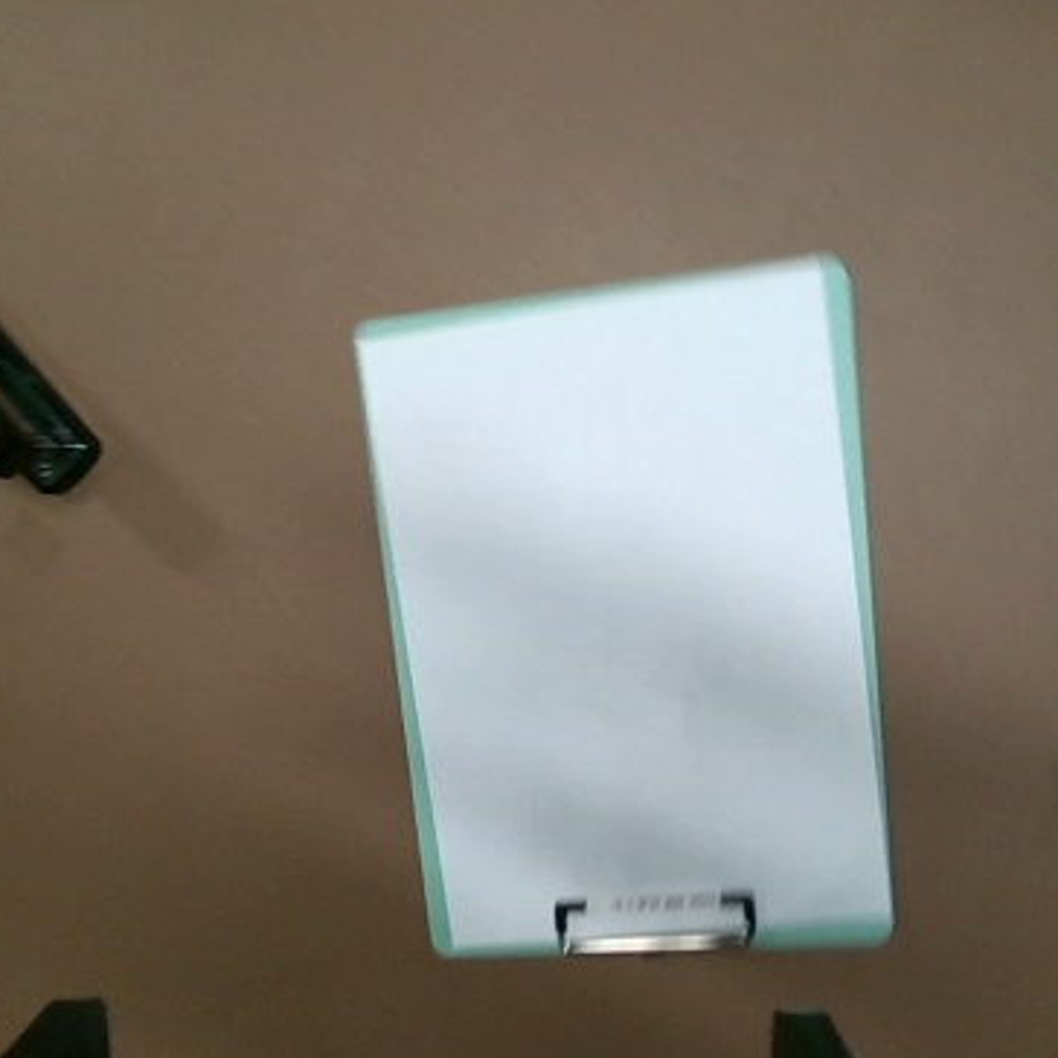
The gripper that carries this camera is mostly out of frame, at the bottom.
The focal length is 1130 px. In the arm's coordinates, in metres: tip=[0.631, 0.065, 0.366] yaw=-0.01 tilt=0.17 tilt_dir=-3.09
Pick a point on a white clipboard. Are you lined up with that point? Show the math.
White clipboard: at (623, 489)
Going straight down, the gripper lands at: (628, 656)
Offset right in the picture ≈ -0.002 m
Offset up in the picture ≈ 0.077 m
Picture right, in the arm's axes = (cos(yaw), sin(yaw)) = (cos(-0.01), sin(-0.01)) = (1.000, -0.010)
Picture up, in the arm's axes = (-sin(yaw), cos(yaw)) = (0.010, 1.000)
Move = offset right · picture right + offset up · picture up = -0.002 · (1.000, -0.010) + 0.077 · (0.010, 1.000) = (-0.001, 0.077) m
Target = tip + move = (0.631, 0.065) + (-0.001, 0.077) = (0.630, 0.142) m
Length of the move = √((-0.001)² + 0.077²) = 0.077 m
Lined up (within 0.02 m)? 0.077 ≥ 0.02, so no
